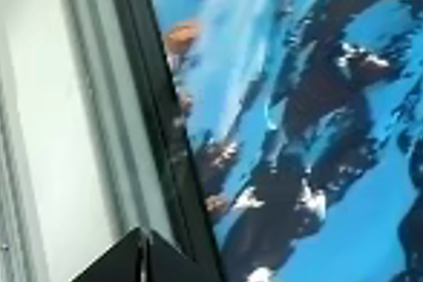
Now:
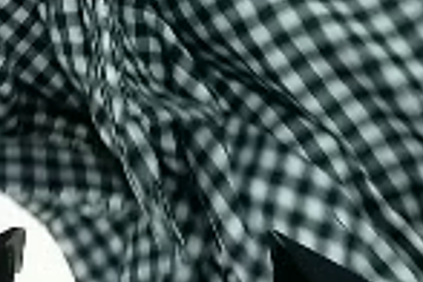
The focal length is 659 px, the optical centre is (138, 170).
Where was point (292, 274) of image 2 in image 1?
on the gripper
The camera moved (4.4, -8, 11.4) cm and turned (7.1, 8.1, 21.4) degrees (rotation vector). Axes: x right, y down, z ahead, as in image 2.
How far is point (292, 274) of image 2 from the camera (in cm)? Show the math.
Match in image 1: it moves with the camera, so can't triangulate
Estimated depth: about 14.5 cm
